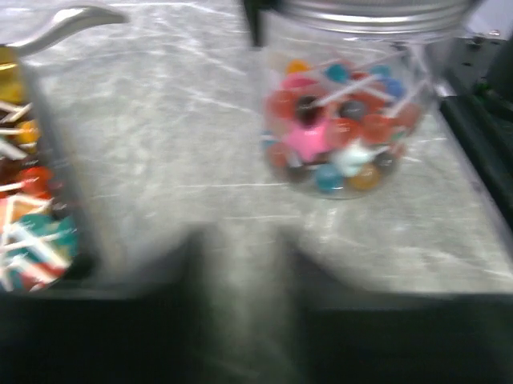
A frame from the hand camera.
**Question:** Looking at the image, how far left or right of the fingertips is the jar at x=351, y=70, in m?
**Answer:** Close to 0.042 metres right.

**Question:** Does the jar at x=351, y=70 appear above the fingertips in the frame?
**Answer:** Yes.

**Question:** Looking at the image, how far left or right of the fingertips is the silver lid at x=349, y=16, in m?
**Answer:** Close to 0.037 metres right.

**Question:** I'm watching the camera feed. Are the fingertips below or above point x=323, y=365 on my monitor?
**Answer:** In the photo, the fingertips are above point x=323, y=365.

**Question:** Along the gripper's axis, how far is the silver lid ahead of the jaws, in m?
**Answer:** Estimated 0.029 metres.

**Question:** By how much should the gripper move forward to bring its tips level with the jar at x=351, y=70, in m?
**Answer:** 0.032 metres more.

